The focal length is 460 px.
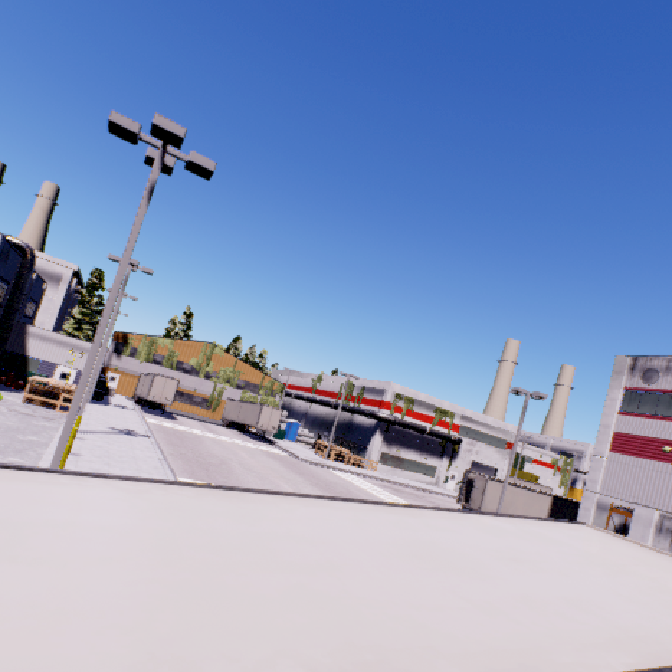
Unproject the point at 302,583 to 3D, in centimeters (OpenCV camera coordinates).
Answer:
(-17, 125, 221)

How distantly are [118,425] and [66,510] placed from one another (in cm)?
3237

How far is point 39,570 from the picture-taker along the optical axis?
1797 mm

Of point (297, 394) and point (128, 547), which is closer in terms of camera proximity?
point (128, 547)

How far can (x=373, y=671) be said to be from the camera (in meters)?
1.58

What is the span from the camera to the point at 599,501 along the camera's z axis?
3148 centimetres

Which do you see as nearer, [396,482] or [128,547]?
[128,547]

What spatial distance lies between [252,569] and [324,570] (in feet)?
1.37

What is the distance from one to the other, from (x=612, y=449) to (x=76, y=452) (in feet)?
109

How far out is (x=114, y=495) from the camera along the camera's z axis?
2982 mm

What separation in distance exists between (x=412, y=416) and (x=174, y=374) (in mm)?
32047

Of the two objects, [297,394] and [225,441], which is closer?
[225,441]

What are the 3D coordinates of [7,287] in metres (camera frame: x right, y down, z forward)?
(-26.17, -3.70, 36.46)

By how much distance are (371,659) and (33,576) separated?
1.38m

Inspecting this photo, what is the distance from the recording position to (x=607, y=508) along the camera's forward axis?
101ft

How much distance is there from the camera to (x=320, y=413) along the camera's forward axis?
2787 inches

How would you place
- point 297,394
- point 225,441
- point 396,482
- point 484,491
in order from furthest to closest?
point 297,394, point 396,482, point 225,441, point 484,491

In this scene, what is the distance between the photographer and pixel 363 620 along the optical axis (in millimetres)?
1947

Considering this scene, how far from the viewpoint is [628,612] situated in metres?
2.79

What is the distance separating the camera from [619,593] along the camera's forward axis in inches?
124

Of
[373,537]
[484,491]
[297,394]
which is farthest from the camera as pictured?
[297,394]

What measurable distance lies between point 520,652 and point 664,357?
119 feet

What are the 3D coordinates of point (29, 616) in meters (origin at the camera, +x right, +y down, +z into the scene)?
(-1.05, 0.97, 1.48)
